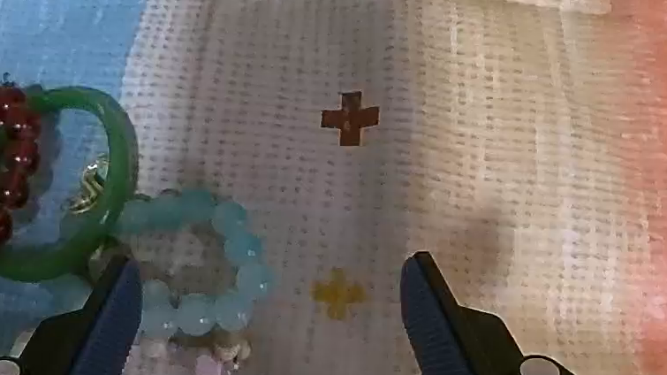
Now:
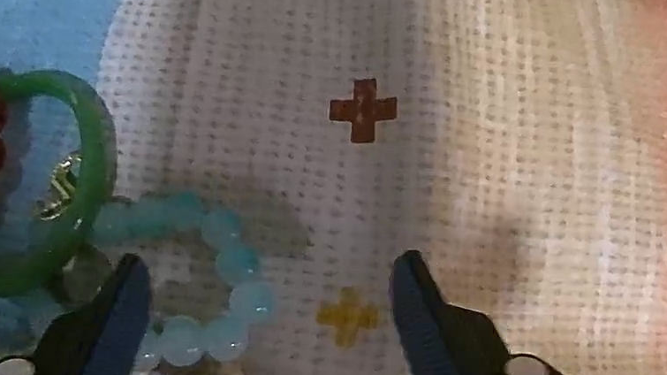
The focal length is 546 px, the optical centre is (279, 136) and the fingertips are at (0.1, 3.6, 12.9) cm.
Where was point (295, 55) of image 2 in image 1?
[291, 73]
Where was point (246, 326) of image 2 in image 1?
[250, 302]
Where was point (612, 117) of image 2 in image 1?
[572, 121]
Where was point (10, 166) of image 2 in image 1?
[43, 169]
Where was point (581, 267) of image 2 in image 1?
[546, 252]
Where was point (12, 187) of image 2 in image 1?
[44, 188]
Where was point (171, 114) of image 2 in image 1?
[186, 123]
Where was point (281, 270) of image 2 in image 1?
[279, 253]
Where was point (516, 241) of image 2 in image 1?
[486, 229]
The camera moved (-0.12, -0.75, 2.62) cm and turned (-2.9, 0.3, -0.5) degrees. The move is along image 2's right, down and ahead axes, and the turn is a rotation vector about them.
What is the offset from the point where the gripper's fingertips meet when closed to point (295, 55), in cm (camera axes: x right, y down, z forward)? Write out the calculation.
Match in image 1: (291, 73)
Lens distortion: small
With the camera's turn undone = (291, 73) rotated by (2.9, -0.3, 0.5) degrees = (289, 45)
Disparity in y = 45 − 55 = -10 px
Pixels from centre = 45 − 136 = -91 px
Depth = (focal length × move down − pixels from centre × move ahead) / disparity = (546 × (-0.75) − (-91) × 2.62) / (-10) = (-409.5 − (-238.42)) / (-10) = -171.08 / (-10) = 17.1 cm
Right of the camera = (x − centre x) × depth / focal length = (295 − 279) × 17.1 / 546 = 0.5 cm
Down from the camera = (y − centre y) × depth / focal length = (55 − 136) × 17.1 / 546 = -2.5 cm
Offset = (right, down, depth) − fingertips = (0.5, -2.5, 17.1) − (0.1, 3.6, 12.9) = (0.4, -6.1, 4.2) cm
Between the fingers? no
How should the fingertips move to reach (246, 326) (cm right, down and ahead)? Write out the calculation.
Match in image 1: (250, 302)
Lens distortion: small
With the camera's turn undone = (250, 302) rotated by (2.9, -0.3, 0.5) degrees = (246, 272)
Disparity in y = 272 − 326 = -54 px
Pixels from centre = 272 − 136 = 136 px
Depth = (focal length × move down − pixels from centre × move ahead) / disparity = (546 × (-0.75) − 136 × 2.62) / (-54) = (-409.5 − 356.32) / (-54) = -765.82 / (-54) = 14.2 cm
Right of the camera ≈ -0.9 cm
Down from the camera ≈ 5.2 cm
Offset = (right, down, depth) − fingertips = (-0.9, 5.2, 14.2) − (0.1, 3.6, 12.9) = (-1.0, 1.6, 1.3) cm
Between the fingers? maybe
